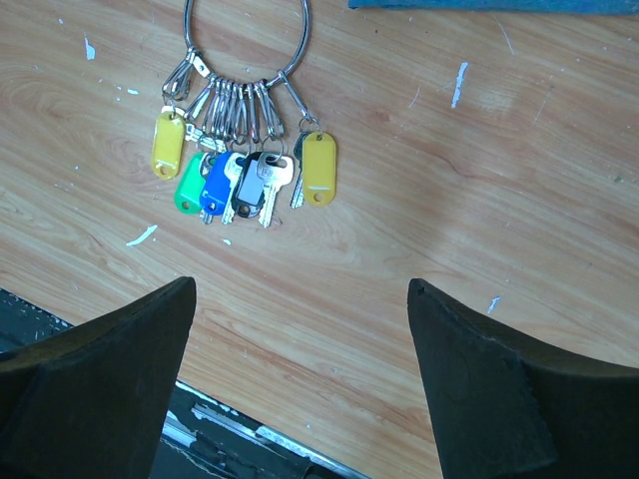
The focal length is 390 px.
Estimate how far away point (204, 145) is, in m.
0.27
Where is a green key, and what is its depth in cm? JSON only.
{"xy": [192, 184], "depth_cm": 27.9}
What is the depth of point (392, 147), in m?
0.25
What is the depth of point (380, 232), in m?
0.26
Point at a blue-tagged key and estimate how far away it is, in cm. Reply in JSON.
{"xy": [216, 192], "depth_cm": 27.5}
